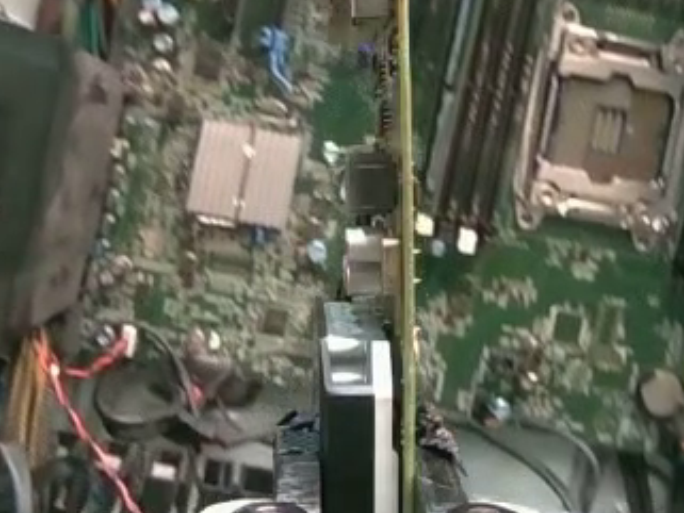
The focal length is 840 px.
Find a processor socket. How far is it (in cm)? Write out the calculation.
Location: (614, 101)
Edge pixels: (592, 219), (625, 39)
Span in the image = √((625 - 592)² + (219 - 39)²) = 183 px
True span ≈ 8.3 cm
Depth = focal length · true span / span in the image = 840 · 8.3 / 183 = 38.1 cm
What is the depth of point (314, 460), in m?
0.133
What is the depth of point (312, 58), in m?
0.373
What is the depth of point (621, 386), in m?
0.389
